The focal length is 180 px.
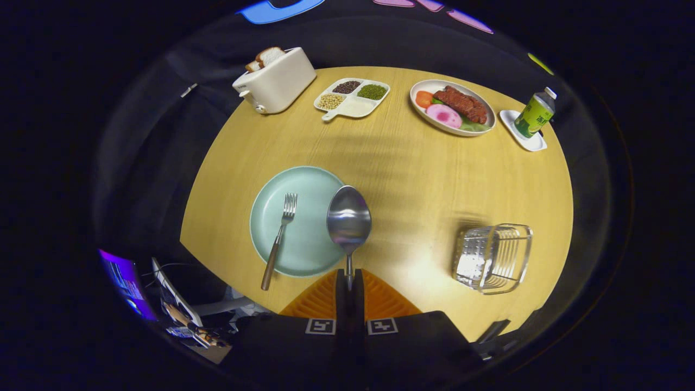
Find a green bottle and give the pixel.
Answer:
(535, 113)

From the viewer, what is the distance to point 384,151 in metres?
0.32

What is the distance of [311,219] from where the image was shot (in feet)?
1.00

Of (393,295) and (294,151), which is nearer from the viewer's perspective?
(393,295)

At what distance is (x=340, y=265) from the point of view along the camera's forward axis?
0.881 feet

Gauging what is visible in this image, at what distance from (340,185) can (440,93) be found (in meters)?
0.35

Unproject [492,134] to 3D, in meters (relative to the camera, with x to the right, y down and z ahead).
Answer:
(0.318, -0.178, 0.279)

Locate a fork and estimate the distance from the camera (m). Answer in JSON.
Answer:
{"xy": [278, 239], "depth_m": 0.287}

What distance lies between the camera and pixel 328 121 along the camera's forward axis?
0.37m

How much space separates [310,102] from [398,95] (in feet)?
0.77

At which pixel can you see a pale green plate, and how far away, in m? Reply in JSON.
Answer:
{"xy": [312, 187], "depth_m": 0.316}

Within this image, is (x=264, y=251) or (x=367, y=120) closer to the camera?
(x=264, y=251)

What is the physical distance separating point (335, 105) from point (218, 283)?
174.0 centimetres

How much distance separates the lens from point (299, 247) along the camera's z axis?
0.29 metres

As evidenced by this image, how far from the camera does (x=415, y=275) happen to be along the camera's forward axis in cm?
25.0

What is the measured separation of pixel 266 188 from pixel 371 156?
21.0 centimetres

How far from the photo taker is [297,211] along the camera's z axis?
1.026 ft

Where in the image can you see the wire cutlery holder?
(493, 258)

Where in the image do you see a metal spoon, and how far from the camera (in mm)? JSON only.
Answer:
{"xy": [348, 218], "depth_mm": 157}

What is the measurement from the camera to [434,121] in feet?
0.95

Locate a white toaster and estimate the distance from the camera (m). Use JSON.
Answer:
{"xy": [275, 80], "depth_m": 0.306}

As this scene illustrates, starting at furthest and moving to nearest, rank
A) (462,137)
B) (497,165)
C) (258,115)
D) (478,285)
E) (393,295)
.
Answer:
(258,115) → (462,137) → (497,165) → (478,285) → (393,295)

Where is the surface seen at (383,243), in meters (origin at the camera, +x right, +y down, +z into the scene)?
(0.050, 0.075, 0.276)
